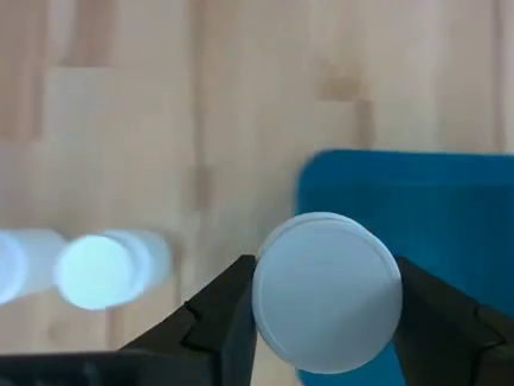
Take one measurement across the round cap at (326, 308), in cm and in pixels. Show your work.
Physical size: about 3.7 cm
Opposite edges: (326, 220), (326, 372)
Apparent size = 372 - 220 = 152 px
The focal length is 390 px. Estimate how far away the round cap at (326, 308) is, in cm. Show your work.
Distance = focal length * physical size / apparent size = 390 * 3.7 / 152 = 9.5 cm
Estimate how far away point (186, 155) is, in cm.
26.1
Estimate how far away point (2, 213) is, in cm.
25.0
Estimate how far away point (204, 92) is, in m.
0.264
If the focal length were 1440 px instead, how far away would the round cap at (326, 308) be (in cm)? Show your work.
Distance = focal length * physical size / apparent size = 1440 * 3.7 / 152 = 35.1 cm
